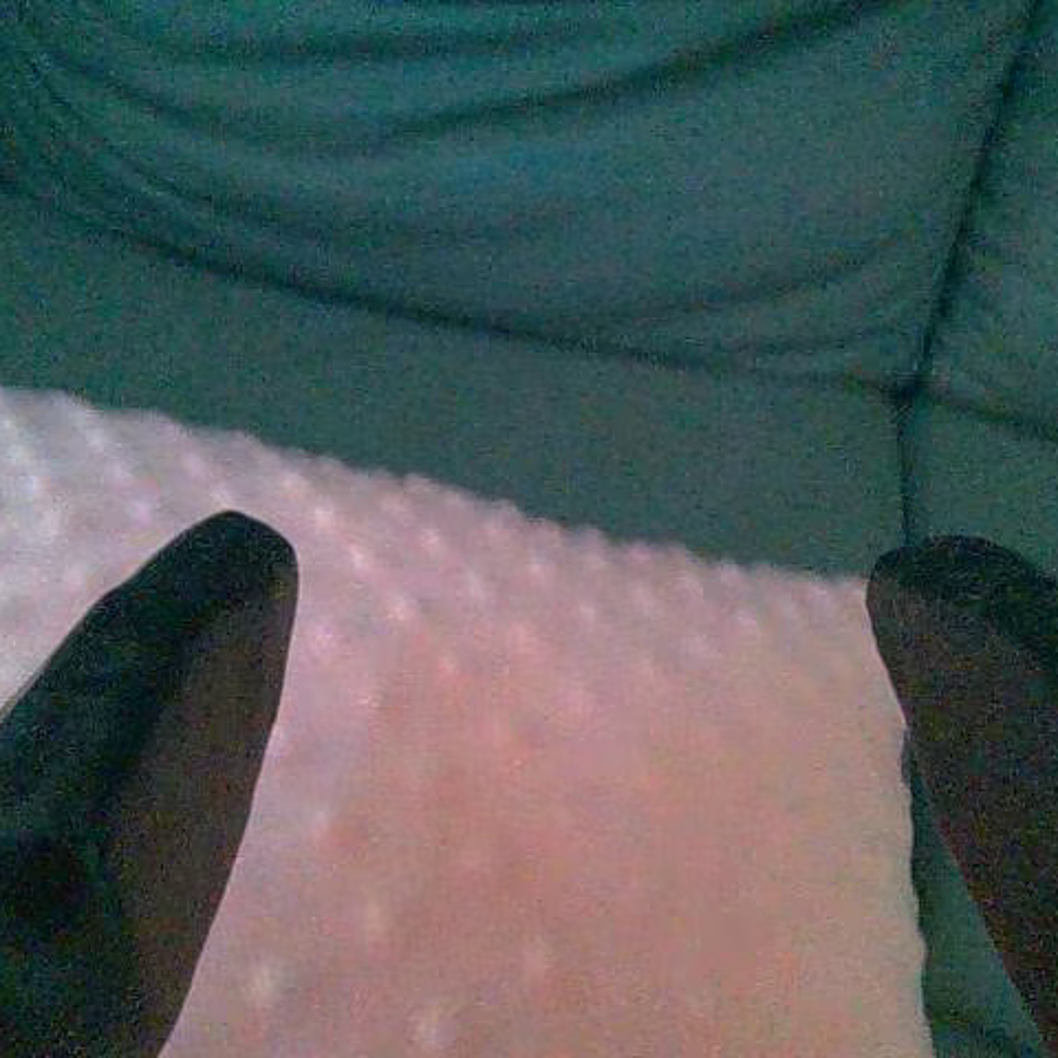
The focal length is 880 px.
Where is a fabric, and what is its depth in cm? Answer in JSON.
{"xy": [721, 181], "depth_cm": 38.8}
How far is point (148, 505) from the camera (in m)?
0.192
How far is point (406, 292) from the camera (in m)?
0.418
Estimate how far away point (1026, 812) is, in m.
0.076
